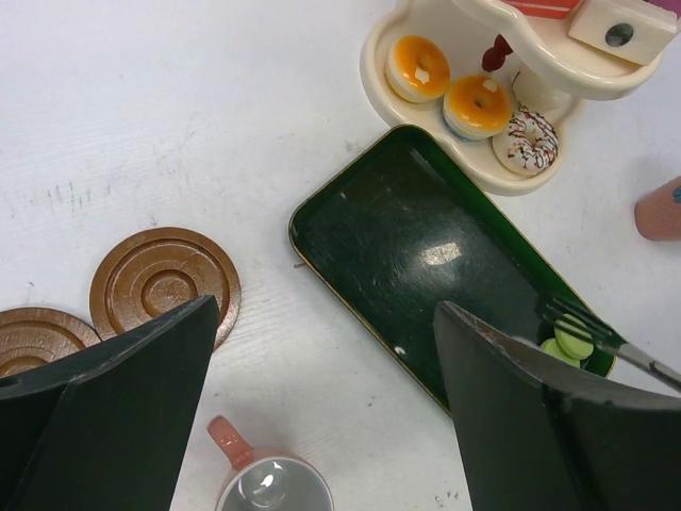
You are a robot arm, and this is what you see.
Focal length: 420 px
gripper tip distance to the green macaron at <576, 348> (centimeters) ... 34.5
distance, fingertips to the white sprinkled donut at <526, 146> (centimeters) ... 35.7
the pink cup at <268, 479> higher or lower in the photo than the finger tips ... lower
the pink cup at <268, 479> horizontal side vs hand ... left
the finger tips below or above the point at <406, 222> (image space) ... below
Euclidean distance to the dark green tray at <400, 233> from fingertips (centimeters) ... 25.6
